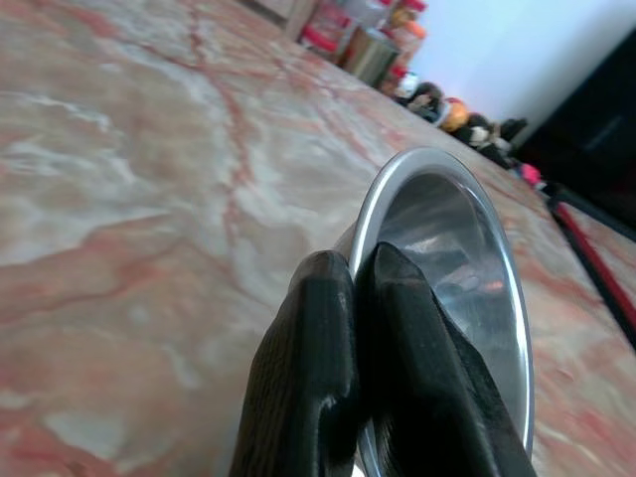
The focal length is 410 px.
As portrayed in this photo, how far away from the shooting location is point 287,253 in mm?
312

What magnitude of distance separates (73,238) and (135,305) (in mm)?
56

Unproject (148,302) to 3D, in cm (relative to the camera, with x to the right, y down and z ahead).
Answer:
(-9.7, 3.5, 22.6)

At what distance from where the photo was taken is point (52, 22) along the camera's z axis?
38.3 centimetres

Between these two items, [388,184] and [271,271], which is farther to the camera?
[271,271]

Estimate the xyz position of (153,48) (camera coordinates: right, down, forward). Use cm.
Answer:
(-18.8, -21.8, 44.8)

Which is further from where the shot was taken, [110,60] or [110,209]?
[110,60]

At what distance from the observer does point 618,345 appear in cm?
50.9

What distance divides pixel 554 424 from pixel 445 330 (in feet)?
1.12

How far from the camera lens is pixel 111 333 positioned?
7.99 inches

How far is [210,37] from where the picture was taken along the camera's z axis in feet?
1.82

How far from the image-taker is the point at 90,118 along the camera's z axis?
0.31 m

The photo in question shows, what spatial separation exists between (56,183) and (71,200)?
1.6 cm

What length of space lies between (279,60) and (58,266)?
1.714 feet

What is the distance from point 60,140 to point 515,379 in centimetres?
31.3

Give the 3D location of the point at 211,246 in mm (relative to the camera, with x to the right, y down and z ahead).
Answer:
(-76, 4, 278)

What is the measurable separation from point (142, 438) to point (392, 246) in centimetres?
15.2

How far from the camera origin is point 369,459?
77 millimetres

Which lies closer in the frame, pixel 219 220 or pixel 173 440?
pixel 173 440

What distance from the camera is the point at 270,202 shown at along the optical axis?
348 mm

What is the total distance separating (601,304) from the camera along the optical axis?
58.3 cm

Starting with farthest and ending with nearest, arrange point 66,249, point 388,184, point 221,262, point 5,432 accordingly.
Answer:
point 221,262 → point 66,249 → point 5,432 → point 388,184

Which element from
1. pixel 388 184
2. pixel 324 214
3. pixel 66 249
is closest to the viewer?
pixel 388 184
